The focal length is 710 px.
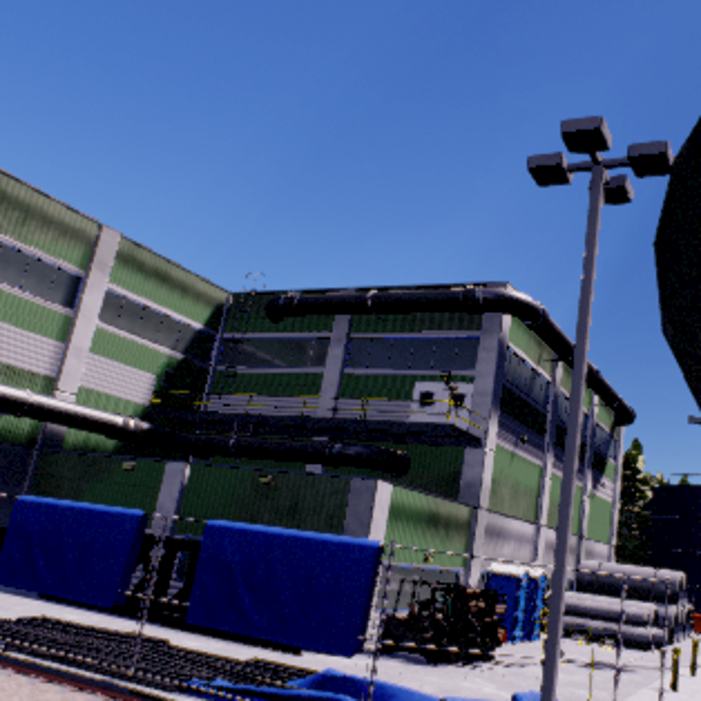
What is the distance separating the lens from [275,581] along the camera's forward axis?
13.5 meters

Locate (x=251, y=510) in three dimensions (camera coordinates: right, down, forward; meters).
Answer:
(-3.10, 5.44, 25.12)

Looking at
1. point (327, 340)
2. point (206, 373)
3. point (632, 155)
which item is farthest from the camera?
point (206, 373)

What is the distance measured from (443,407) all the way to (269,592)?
18722 millimetres

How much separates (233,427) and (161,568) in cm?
1274

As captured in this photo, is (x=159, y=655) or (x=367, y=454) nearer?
(x=159, y=655)

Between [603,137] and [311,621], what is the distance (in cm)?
959

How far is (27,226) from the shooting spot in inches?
1247

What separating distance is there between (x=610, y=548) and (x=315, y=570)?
1595 inches

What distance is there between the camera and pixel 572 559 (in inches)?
1587

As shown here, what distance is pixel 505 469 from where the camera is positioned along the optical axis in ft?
104

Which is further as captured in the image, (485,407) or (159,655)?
(485,407)

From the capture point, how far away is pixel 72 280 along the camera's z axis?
33.4 meters

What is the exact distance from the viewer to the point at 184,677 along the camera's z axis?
14.4 metres

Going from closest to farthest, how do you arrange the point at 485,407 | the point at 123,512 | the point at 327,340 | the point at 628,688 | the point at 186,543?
the point at 123,512 → the point at 628,688 → the point at 186,543 → the point at 485,407 → the point at 327,340

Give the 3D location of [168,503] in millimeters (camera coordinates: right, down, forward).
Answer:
(-6139, 5487, 26963)

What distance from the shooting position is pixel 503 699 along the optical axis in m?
16.2

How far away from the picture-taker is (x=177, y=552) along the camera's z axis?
24.8 meters

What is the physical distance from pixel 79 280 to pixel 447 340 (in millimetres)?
16043

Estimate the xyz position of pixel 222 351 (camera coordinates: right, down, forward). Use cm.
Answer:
(-634, 13, 3983)

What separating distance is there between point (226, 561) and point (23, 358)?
803 inches

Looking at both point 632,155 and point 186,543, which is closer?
point 632,155

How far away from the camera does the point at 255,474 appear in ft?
83.6
